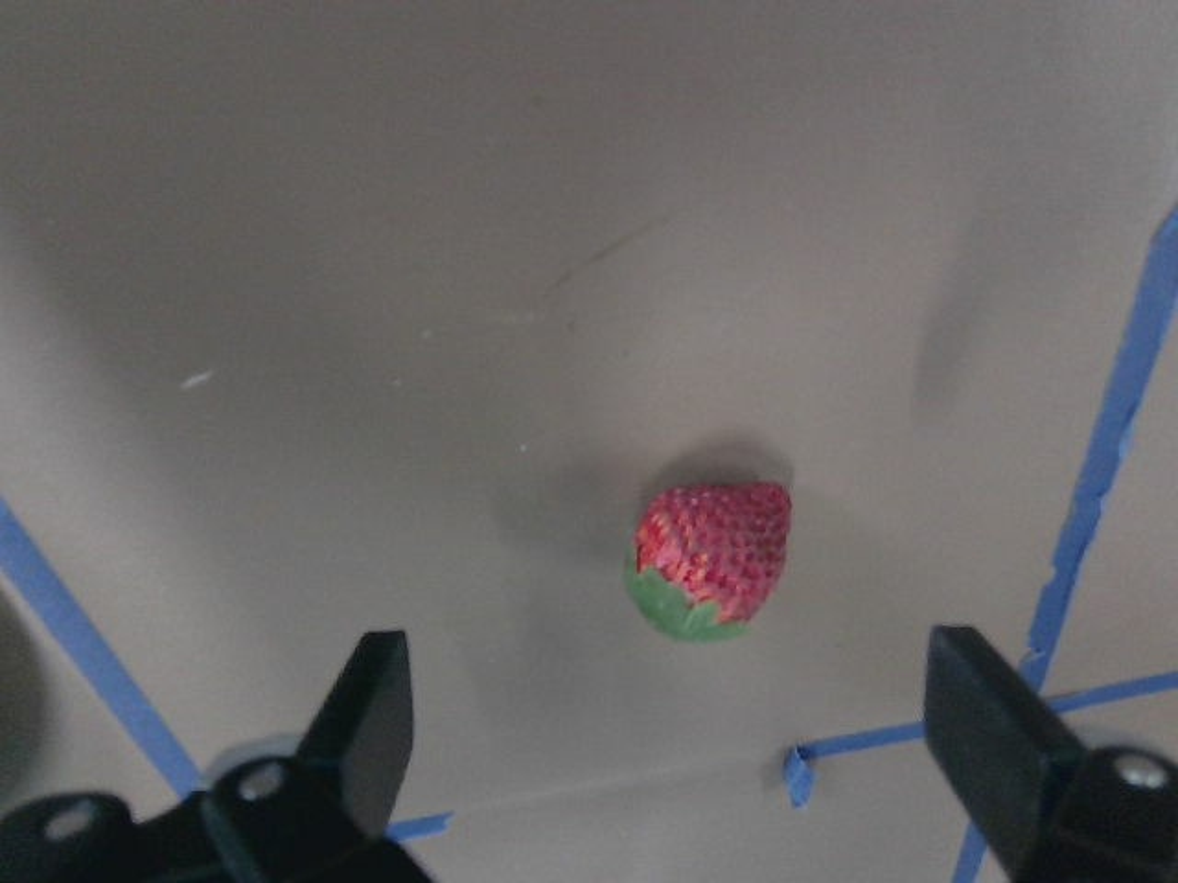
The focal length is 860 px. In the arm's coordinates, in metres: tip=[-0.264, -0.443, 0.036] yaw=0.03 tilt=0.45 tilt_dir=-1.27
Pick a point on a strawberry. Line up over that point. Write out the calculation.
Strawberry: at (705, 565)
Going straight down, the gripper lands at: (648, 570)
Error right in the image ≈ 0.011 m
Error up in the image ≈ 0.004 m
Image right, in the arm's axes = (cos(yaw), sin(yaw)) = (cos(0.03), sin(0.03)) = (1.000, 0.030)
Image up, in the arm's axes = (-sin(yaw), cos(yaw)) = (-0.030, 1.000)
Move = error right * image right + error up * image up = 0.011 * (1.000, 0.030) + 0.004 * (-0.030, 1.000) = (0.011, 0.004) m
Goal = tip + move = (-0.264, -0.443) + (0.011, 0.004) = (-0.253, -0.439) m
Distance to move = sqrt(0.011^2 + 0.004^2) = 0.012 m
Lined up to begin with (within 0.02 m)? 0.012 < 0.02, so yes
